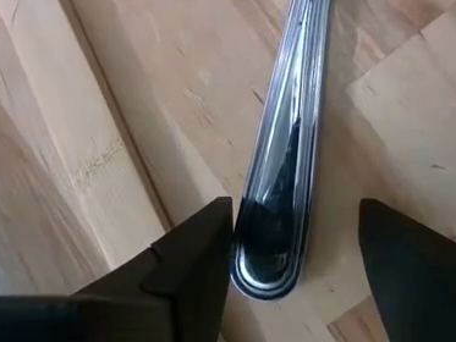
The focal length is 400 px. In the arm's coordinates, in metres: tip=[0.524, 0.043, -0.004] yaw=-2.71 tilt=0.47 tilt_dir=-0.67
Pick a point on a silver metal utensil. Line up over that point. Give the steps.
Silver metal utensil: pixel (287, 138)
Where the gripper would land: (302, 223)
Gap right in the picture: about 0.001 m
Gap up in the picture: about 0.021 m
Picture right, in the arm's axes = (cos(yaw), sin(yaw)) = (cos(-2.71), sin(-2.71)) = (-0.908, -0.418)
Picture up, in the arm's axes = (-sin(yaw), cos(yaw)) = (0.418, -0.908)
Move = gap right * picture right + gap up * picture up = 0.001 * (-0.908, -0.418) + 0.021 * (0.418, -0.908) = (0.008, -0.019) m
Goal = tip + move = (0.524, 0.043) + (0.008, -0.019) = (0.532, 0.024) m
Length of the move = sqrt(0.008^2 + (-0.019)^2) = 0.021 m
Lined up to begin with (within 0.02 m)? 0.021 >= 0.02, so no
